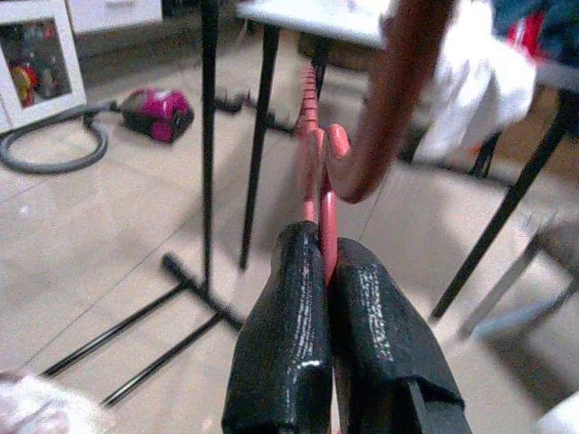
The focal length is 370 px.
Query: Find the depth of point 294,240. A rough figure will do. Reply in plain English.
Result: The camera sees point 294,240 at a depth of 0.08 m.
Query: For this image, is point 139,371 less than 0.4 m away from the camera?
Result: no
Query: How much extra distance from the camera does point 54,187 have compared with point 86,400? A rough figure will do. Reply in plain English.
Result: Point 54,187 sits deeper in the scene than point 86,400, by 0.48 m.
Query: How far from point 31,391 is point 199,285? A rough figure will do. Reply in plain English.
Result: Going straight from point 199,285 to point 31,391 covers 0.39 m.
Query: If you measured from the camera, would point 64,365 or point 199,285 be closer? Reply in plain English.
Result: Checking point 64,365 against point 199,285, the one with less depth is point 64,365.
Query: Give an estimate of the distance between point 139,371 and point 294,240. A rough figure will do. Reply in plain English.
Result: Measured point to point, point 139,371 and point 294,240 are 0.84 m apart.
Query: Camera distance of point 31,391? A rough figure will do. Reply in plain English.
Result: The range from the camera to point 31,391 is 0.68 m.
